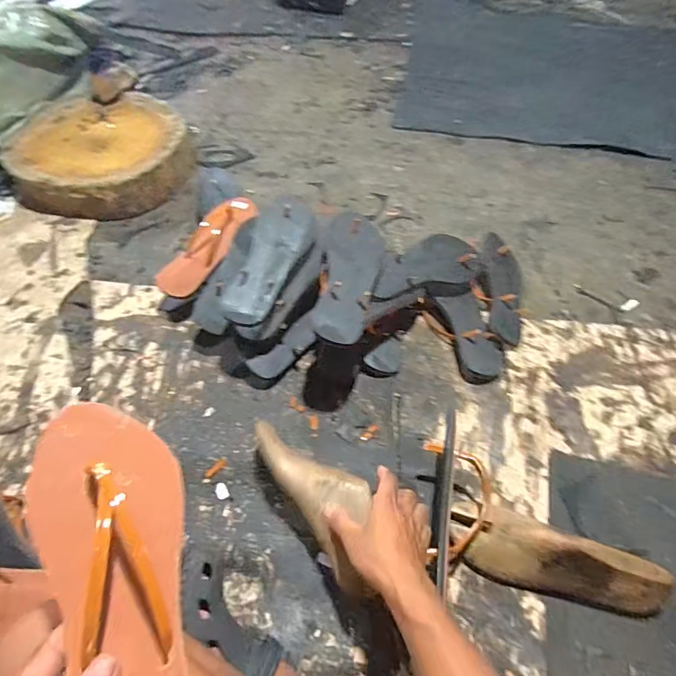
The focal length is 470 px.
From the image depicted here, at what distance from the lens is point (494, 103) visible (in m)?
1.15

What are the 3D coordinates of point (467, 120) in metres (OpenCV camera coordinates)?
(0.316, -0.529, 1.143)

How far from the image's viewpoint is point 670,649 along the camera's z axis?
1.720 feet

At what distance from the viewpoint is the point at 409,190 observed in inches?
39.49

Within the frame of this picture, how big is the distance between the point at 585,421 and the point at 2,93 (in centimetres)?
122.5

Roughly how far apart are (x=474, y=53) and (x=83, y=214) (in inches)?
42.18

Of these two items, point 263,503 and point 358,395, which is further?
point 358,395

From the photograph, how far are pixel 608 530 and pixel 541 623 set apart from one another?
0.504 feet

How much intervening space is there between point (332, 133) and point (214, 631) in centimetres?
102.9

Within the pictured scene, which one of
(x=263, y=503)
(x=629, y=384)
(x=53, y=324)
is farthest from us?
(x=53, y=324)

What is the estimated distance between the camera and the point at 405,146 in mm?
1085

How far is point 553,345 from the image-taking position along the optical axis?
76.4 cm

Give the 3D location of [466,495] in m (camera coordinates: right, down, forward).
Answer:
(0.172, 0.211, 0.626)

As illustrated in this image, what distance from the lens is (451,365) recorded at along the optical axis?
29.45 inches

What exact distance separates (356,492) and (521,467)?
24.5cm

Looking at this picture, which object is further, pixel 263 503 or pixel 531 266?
pixel 531 266

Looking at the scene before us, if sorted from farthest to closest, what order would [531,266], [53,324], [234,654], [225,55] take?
1. [225,55]
2. [531,266]
3. [53,324]
4. [234,654]

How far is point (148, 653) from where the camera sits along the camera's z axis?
0.28 m

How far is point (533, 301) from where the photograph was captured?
82.5cm

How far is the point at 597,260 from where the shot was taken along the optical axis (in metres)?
0.90

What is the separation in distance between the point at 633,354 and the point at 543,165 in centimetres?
50.6

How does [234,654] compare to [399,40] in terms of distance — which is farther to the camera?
[399,40]

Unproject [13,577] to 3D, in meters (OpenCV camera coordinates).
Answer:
(-0.350, 0.259, 0.507)
